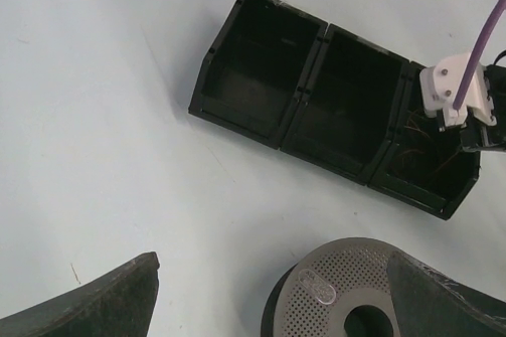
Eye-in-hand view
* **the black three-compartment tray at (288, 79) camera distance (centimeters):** 56.4
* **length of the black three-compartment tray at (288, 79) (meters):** 0.359
